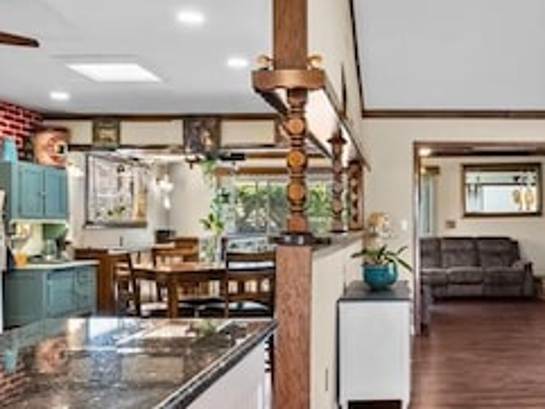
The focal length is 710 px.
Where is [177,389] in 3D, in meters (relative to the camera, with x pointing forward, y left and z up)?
(1.29, 0.16, -0.32)

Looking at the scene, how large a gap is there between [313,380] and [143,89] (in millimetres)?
3951

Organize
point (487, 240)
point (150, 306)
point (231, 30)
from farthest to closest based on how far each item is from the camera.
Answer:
point (487, 240) > point (150, 306) > point (231, 30)

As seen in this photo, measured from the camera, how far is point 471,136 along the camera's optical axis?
720 cm

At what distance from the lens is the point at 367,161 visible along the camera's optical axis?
7174mm

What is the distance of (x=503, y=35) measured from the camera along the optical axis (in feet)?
18.0

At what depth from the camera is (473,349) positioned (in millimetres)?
6149

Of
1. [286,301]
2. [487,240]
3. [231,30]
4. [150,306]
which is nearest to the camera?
[286,301]

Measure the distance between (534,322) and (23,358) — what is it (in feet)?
22.9

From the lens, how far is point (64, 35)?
4810 millimetres

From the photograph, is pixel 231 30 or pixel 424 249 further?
pixel 424 249

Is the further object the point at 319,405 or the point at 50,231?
the point at 50,231

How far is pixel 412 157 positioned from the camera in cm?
737

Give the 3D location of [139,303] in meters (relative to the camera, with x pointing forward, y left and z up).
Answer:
(5.97, 1.01, -0.80)

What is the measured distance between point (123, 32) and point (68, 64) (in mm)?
1048

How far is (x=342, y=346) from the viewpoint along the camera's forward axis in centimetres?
425

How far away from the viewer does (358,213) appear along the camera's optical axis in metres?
6.92

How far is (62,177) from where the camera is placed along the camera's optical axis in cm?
758

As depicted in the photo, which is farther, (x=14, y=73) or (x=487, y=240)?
(x=487, y=240)

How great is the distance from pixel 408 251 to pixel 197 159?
244cm

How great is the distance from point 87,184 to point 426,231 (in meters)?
5.43

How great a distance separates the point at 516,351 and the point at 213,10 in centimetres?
382

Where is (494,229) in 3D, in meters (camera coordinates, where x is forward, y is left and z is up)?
(11.02, -3.57, -0.40)
